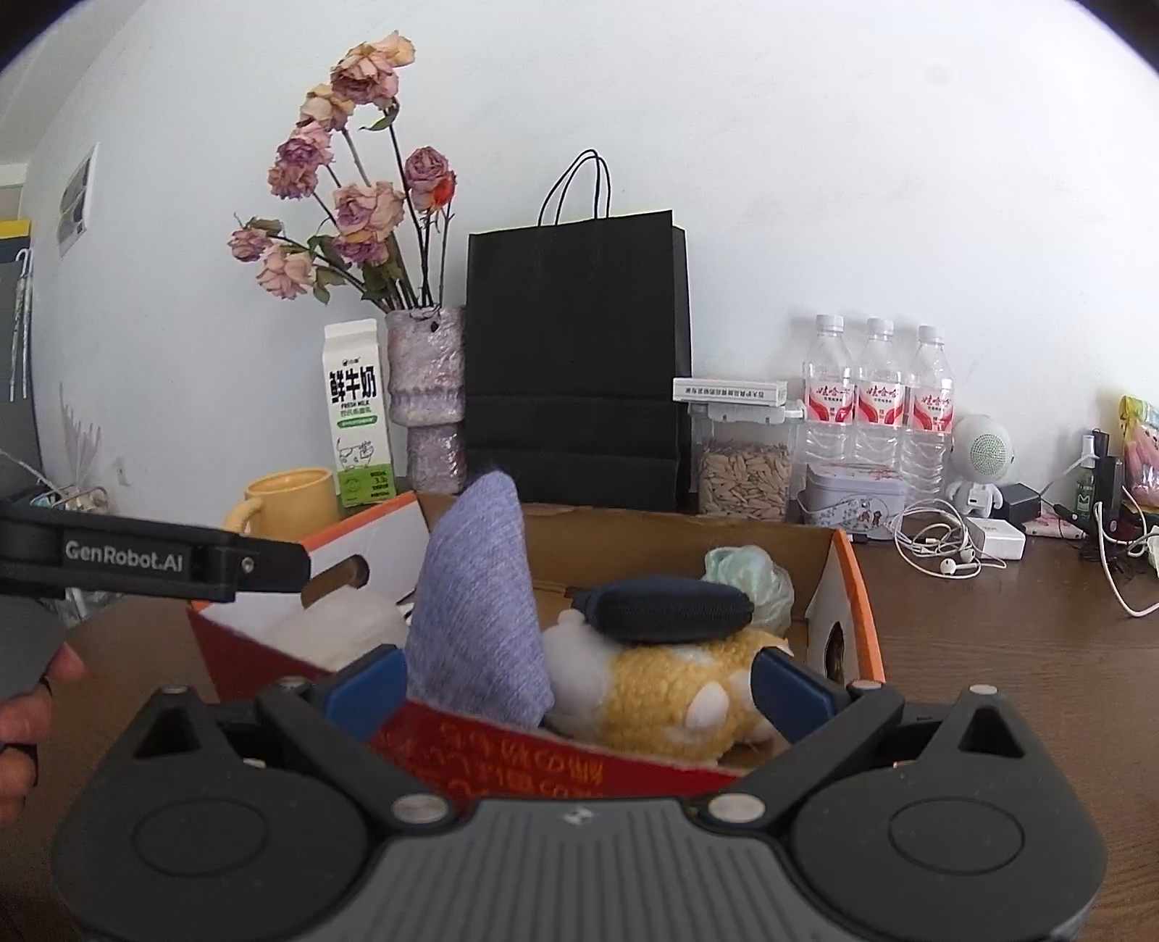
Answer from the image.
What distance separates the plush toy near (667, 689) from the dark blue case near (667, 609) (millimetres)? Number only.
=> 39
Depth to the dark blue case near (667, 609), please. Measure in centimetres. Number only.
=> 22.5
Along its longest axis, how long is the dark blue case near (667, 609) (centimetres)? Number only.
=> 7.9
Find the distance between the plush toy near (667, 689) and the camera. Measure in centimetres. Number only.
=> 19.7
